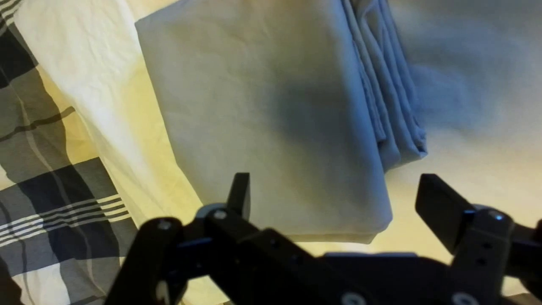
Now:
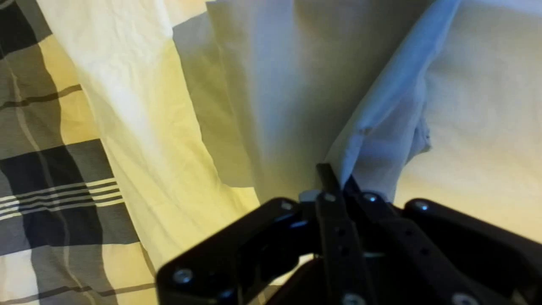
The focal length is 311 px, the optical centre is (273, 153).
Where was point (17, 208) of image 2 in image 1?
[42, 226]
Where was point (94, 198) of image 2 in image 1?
[105, 214]
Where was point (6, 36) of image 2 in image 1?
[7, 63]
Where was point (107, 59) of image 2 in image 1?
[87, 81]
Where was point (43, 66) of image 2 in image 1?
[44, 89]
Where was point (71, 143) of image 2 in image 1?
[77, 163]
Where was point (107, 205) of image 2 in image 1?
[118, 220]
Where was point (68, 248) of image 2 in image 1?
[91, 261]
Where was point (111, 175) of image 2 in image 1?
[116, 191]
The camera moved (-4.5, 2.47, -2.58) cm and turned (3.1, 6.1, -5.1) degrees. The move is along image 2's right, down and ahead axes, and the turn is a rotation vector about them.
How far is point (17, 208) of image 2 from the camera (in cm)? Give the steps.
Same point in image 1: (42, 226)
Lens distortion: small
With the camera's turn undone = (42, 226) rotated by (-3.1, -6.1, 5.1) degrees = (-25, 227)
Shift in x = -25 - 17 = -42 px
Pixels from centre = -25 - 273 = -298 px
Depth = (focal length * move right - pixels from centre * move ahead) / shift = (311 * (-4.5) - (-298) * (-2.58)) / (-42) = (-1399.5 - 768.84) / (-42) = -2168.34 / (-42) = 51.6 cm
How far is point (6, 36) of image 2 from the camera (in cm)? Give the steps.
Same point in image 1: (7, 63)
Lens distortion: small
With the camera's turn undone = (7, 63) rotated by (-3.1, -6.1, 5.1) degrees = (-41, 46)
Shift in x = -41 - 6 = -47 px
Pixels from centre = -41 - 273 = -314 px
Depth = (focal length * move right - pixels from centre * move ahead) / shift = (311 * (-4.5) - (-314) * (-2.58)) / (-47) = (-1399.5 - 810.12) / (-47) = -2209.62 / (-47) = 47.0 cm
